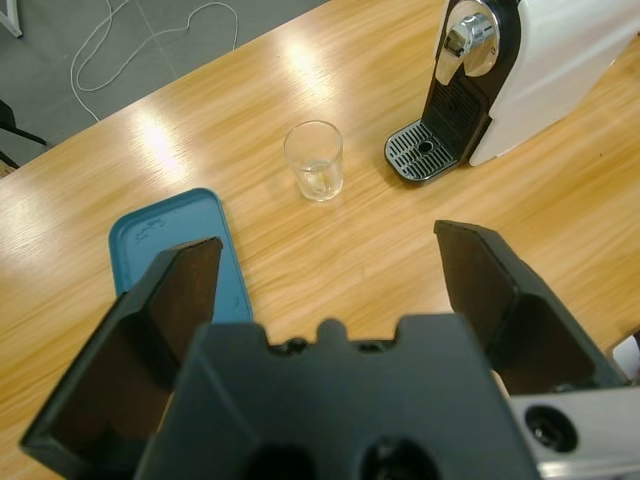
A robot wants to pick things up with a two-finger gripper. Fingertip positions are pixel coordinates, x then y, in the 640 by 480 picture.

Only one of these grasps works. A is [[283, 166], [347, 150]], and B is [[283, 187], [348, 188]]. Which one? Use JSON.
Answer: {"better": "A", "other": "slips"}

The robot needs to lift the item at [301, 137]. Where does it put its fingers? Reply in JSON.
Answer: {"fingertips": [[281, 166], [350, 150]]}

